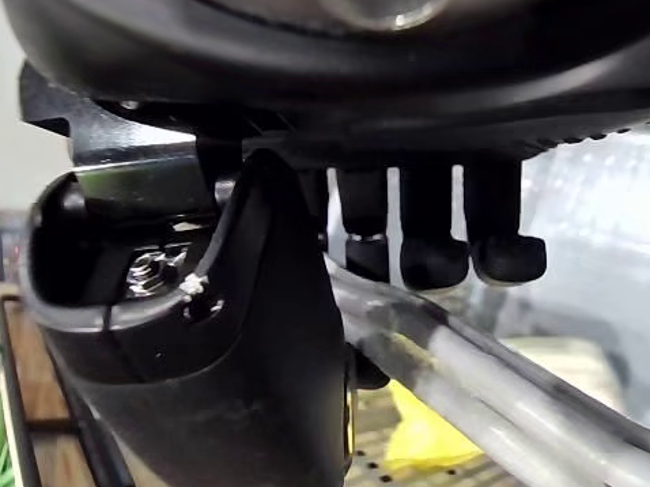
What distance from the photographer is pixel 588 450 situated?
0.088m

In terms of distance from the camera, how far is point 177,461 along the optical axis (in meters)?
0.072

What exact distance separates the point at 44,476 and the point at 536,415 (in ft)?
1.492

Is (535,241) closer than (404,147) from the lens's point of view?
No

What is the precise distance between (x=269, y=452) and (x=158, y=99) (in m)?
0.060

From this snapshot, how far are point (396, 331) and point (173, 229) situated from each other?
7.2cm

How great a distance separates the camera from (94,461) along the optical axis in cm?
40.7

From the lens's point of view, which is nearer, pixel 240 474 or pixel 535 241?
pixel 240 474

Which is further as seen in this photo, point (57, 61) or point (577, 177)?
point (577, 177)

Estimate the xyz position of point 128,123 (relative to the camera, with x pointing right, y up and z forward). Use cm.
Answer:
(-2.9, 1.8, 6.2)

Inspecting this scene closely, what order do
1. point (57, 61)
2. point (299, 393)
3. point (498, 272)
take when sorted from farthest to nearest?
1. point (498, 272)
2. point (299, 393)
3. point (57, 61)

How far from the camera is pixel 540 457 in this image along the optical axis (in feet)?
0.302

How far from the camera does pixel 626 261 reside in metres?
0.292

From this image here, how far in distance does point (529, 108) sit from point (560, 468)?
79mm

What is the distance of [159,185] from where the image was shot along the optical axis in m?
0.062

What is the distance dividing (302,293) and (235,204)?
2.1 cm

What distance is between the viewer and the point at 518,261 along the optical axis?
4.50 inches

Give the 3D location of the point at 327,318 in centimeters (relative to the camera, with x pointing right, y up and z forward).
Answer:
(0.0, -1.5, 8.1)

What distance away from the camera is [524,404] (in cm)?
9.6

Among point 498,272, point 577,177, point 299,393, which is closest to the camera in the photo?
point 299,393

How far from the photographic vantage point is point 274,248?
6.5 cm

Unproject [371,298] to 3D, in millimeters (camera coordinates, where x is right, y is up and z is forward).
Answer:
(14, -16, 122)

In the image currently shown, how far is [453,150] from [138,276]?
0.192 feet
